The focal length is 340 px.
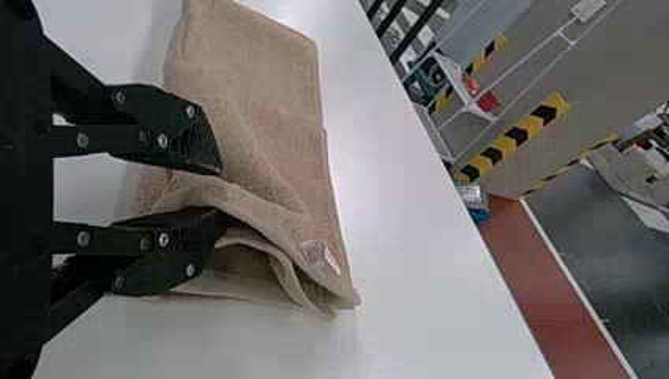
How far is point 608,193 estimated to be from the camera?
4.963 m

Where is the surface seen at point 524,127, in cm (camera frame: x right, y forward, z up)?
(113.4, 208.9, 37.3)

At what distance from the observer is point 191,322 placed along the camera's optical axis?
0.210 m

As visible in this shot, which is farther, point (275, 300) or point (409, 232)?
point (409, 232)

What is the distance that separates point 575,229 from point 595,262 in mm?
361

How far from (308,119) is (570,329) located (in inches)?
96.19

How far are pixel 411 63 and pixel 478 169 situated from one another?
124.5 cm

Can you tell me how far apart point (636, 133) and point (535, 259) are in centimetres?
642.7

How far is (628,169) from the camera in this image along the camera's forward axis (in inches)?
221.50

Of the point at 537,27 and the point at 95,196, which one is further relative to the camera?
the point at 537,27

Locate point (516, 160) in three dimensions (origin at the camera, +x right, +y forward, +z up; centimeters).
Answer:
(120.4, 231.9, 18.9)

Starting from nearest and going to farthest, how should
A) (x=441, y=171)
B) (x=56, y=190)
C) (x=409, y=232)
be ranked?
1. (x=56, y=190)
2. (x=409, y=232)
3. (x=441, y=171)

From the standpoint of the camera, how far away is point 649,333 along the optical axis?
8.859ft

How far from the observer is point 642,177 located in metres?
5.548

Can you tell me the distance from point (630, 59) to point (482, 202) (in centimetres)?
104.5

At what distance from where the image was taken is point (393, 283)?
327mm

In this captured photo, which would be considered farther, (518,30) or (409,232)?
(518,30)

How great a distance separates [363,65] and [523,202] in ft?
9.288

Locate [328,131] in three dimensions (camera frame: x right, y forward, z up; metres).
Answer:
(-0.013, 0.419, 0.068)

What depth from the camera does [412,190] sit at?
44.3 cm

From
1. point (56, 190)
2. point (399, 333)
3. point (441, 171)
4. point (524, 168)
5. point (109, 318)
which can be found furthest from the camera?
point (524, 168)

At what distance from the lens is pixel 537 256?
2464mm

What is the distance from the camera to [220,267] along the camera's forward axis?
24.0cm
